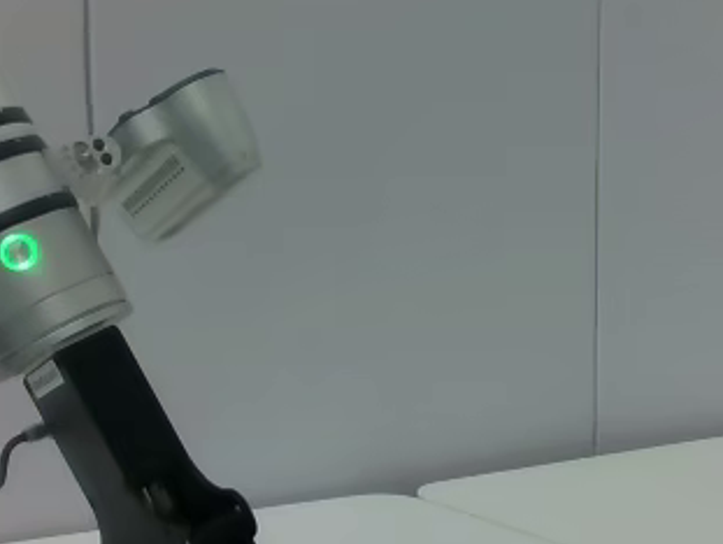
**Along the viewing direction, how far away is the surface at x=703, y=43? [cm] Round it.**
Somewhere near 109 centimetres.

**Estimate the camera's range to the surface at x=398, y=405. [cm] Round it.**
Around 97 centimetres.

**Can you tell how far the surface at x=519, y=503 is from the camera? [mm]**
904 millimetres or so.

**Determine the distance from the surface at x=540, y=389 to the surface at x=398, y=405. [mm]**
Just about 124 millimetres.

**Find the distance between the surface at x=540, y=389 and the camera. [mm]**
Somewhere near 1034 millimetres.

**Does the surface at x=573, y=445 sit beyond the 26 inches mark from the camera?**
Yep

